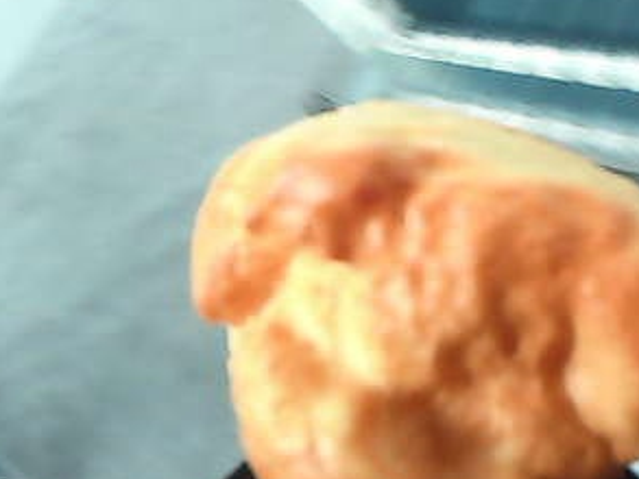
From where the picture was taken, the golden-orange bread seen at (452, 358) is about 7.9 centimeters away.
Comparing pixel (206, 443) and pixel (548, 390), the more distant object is pixel (206, 443).
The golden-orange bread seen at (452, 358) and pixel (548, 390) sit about 0.9 centimeters from each other.
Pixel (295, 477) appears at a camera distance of 8.2 centimeters.
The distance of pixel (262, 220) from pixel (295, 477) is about 2.2 centimeters.
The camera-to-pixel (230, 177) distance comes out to 9.2 centimeters.
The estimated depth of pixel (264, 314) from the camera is 8.6 centimeters.
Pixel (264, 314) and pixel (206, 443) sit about 44.1 centimeters from each other.
